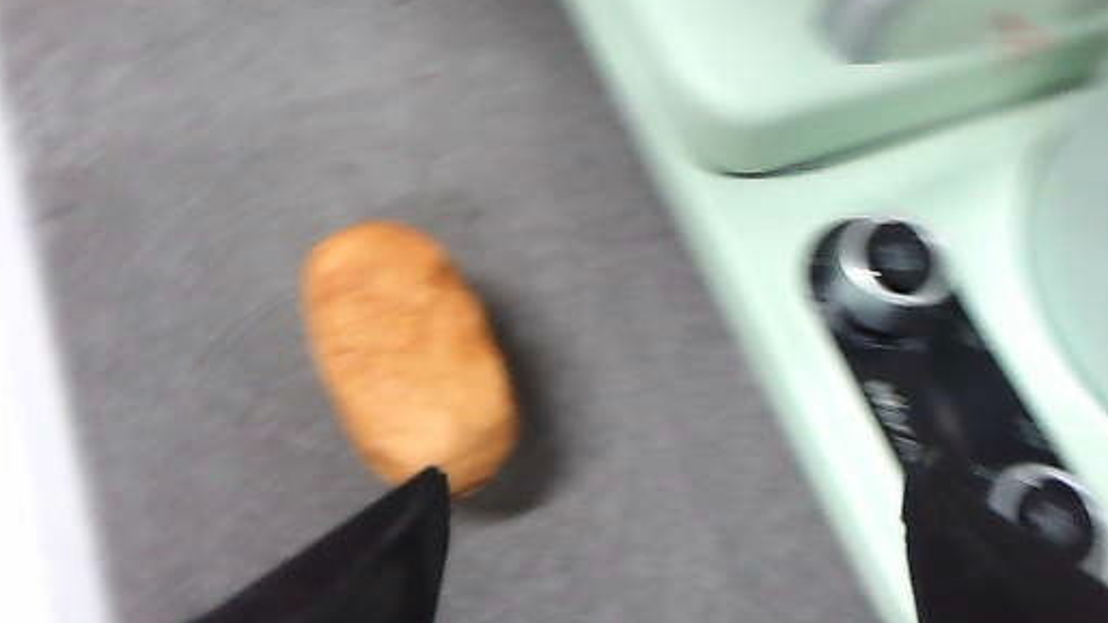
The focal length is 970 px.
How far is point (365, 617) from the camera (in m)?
0.096
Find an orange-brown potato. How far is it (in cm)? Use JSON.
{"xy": [410, 363], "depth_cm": 29.3}
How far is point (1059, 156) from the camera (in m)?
0.318
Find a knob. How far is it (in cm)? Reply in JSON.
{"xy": [884, 283], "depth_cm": 29.5}
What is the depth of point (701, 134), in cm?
31.7
